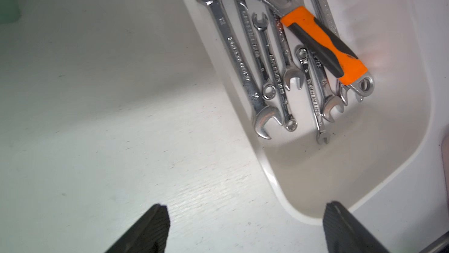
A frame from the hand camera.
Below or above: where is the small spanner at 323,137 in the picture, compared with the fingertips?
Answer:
In the picture, the small spanner at 323,137 is above the fingertips.
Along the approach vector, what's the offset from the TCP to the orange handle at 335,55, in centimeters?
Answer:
12.0 centimeters more.
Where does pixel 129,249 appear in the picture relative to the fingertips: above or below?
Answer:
In the picture, pixel 129,249 is below the fingertips.
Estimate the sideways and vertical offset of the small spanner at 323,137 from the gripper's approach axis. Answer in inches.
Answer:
It's 3.1 inches right and 1.8 inches down.
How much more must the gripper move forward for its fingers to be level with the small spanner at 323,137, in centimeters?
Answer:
I'd say 11.2 centimeters.
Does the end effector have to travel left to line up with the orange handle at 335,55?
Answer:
No.
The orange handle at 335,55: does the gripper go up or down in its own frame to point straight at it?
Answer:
The gripper should go up.
